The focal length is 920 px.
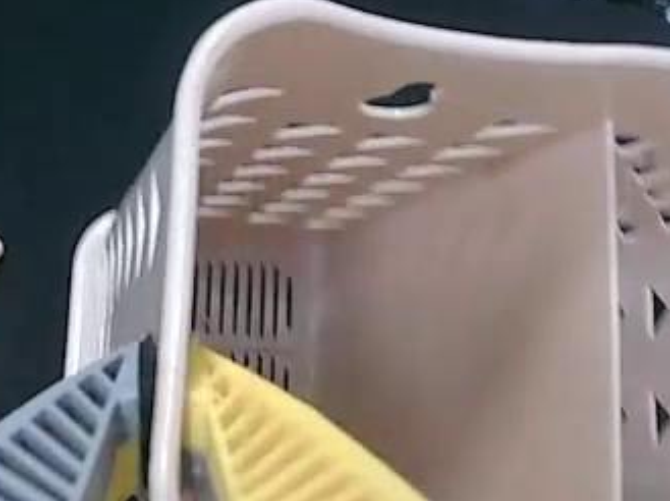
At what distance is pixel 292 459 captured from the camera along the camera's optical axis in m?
0.10

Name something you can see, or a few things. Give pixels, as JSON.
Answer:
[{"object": "basket", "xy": [459, 275]}]

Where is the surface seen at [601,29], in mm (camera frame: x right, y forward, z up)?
(108, 393, 91)

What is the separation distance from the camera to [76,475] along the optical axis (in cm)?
9.8

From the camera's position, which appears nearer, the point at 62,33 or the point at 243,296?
the point at 243,296

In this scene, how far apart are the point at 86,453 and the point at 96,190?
0.19 metres

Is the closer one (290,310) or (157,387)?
(157,387)

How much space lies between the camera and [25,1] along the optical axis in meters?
0.30

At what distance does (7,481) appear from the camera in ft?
0.31

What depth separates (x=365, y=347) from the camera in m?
0.24

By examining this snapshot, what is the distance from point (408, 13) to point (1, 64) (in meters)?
0.16

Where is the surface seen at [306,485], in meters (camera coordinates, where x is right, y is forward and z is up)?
(-0.003, 0.100, -0.025)

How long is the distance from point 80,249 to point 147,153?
0.04m

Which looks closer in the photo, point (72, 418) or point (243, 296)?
point (72, 418)

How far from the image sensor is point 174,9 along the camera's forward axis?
12.71 inches

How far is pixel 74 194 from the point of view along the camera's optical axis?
0.905 ft

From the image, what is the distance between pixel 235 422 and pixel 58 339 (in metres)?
0.16

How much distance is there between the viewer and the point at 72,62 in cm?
29.8
